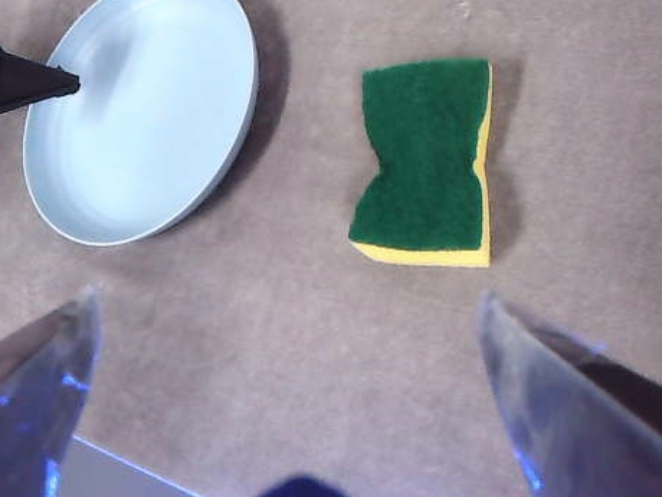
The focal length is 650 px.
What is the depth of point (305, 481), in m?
0.338
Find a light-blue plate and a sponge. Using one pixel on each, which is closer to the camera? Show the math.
Light-blue plate: pixel (125, 154), depth ≈ 46.1 cm
Sponge: pixel (422, 209), depth ≈ 31.1 cm
Compare the depths: 31.1 < 46.1
Answer: sponge
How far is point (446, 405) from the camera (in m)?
0.088
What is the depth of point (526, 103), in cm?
33.8
